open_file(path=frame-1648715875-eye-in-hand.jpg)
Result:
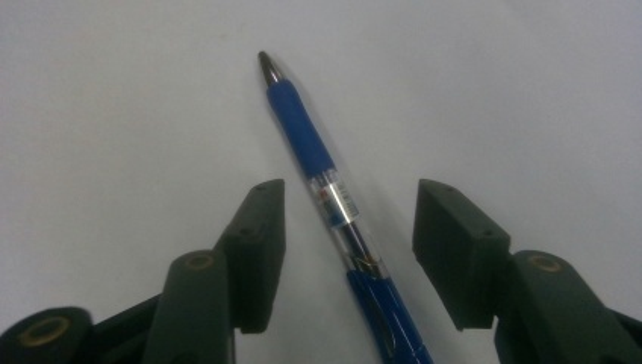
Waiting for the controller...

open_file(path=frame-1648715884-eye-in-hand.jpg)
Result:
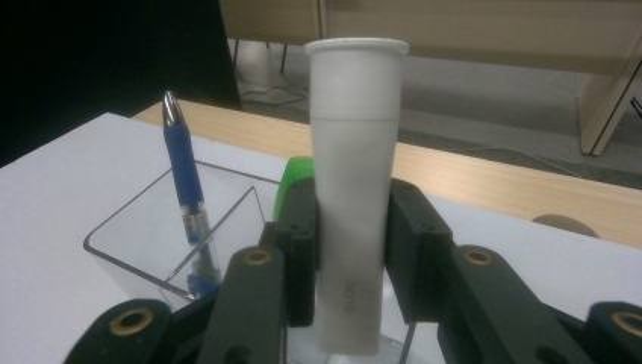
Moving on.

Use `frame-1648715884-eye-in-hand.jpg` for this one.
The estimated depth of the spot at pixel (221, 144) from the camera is 14.5 inches.
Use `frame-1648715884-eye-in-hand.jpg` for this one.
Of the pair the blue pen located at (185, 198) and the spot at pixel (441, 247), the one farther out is the blue pen located at (185, 198).
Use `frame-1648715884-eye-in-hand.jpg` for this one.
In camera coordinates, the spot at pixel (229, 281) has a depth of 2.4 inches.
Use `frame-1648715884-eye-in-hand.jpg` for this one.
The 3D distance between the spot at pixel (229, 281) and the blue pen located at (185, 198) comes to 4.4 inches.
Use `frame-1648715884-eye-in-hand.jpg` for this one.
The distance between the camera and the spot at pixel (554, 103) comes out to 69.0 inches.
